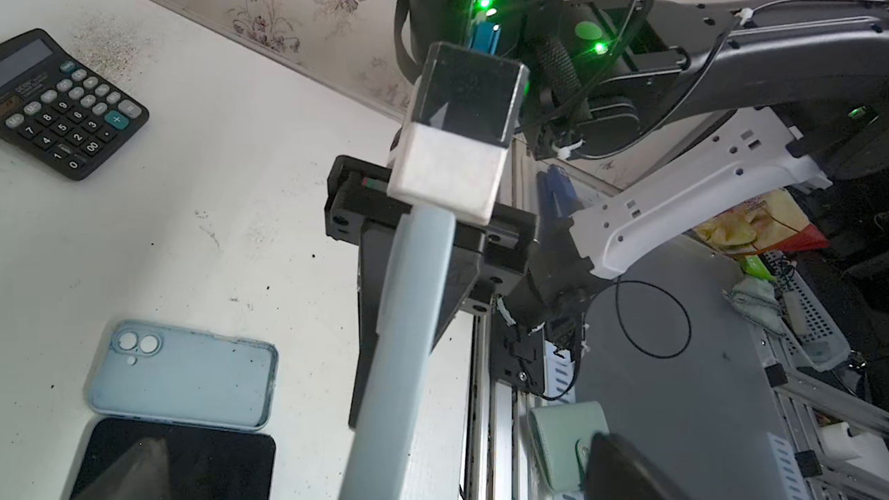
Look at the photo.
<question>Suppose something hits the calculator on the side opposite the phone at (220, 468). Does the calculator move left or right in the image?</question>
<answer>right</answer>
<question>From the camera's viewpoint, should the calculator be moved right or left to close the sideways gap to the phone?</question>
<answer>right</answer>
